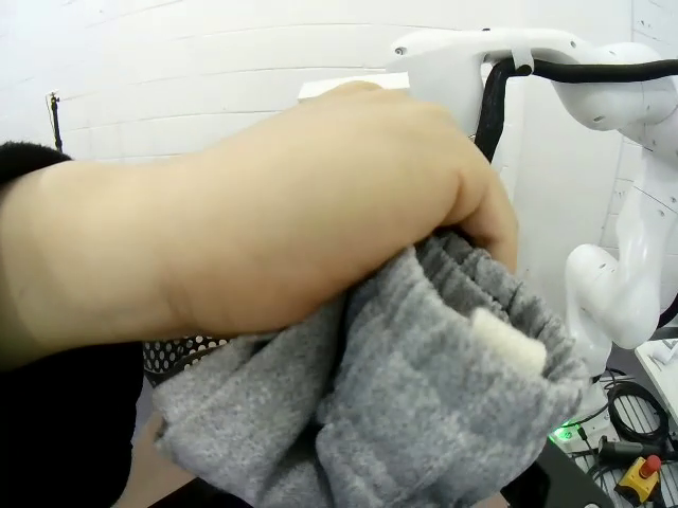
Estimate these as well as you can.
Question: Tell me the distance between the camera and the point at (173, 43). Use centimetres.
Answer: Close to 152cm.

Question: Does the point at (584, 196) fall at a range of less than 400cm from the camera? Write 1 for yes and 0 for no.
Answer: 1

Question: depth check: the point at (158, 24) beyond the point at (585, 347)? Write 1 for yes and 0 for no.
Answer: 1

